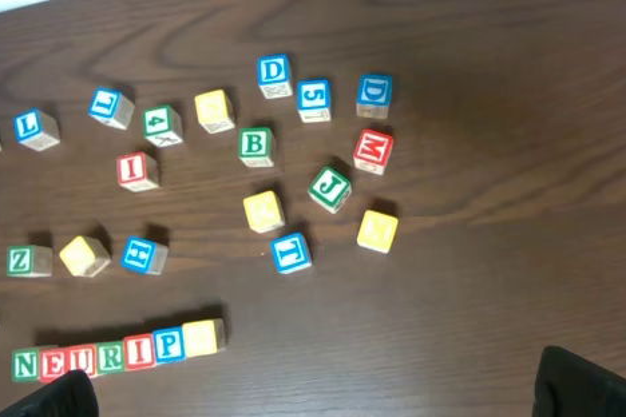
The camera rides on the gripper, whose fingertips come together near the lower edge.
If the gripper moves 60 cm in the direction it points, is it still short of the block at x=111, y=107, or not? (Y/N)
N

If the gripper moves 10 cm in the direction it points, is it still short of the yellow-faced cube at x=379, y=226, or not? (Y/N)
Y

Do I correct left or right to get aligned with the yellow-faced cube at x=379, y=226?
From what I can see, right.

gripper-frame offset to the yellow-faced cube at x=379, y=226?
Move 6.7 cm to the right, 8.1 cm down and 28.9 cm forward.

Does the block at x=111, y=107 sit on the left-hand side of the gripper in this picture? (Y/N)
Y

